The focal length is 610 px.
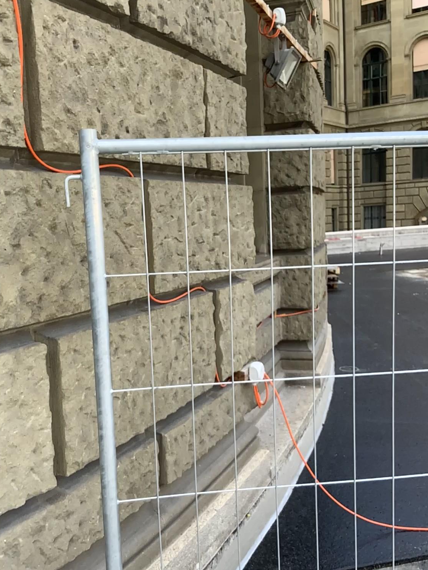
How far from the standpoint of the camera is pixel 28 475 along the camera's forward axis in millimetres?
1775

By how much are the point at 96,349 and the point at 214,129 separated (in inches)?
68.5

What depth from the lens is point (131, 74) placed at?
88.6 inches

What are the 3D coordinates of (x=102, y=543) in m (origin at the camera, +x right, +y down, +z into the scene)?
(-0.39, 0.92, 2.15)

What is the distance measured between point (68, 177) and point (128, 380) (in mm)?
765

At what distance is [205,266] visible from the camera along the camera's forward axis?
2831 mm

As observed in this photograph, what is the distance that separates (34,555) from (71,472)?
27 centimetres

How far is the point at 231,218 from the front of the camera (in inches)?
122

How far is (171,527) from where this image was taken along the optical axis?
2.54m

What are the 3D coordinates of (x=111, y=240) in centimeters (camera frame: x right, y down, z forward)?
(-38, -16, 226)

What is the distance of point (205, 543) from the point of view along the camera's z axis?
2.73 meters

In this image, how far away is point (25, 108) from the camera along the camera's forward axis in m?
1.78

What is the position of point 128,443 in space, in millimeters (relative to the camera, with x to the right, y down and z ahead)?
(-315, 586, 2248)

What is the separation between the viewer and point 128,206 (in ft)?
7.41

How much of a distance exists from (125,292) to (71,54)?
823 mm

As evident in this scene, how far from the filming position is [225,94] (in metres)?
3.08

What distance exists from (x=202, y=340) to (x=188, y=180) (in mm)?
737

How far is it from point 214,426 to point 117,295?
105 centimetres
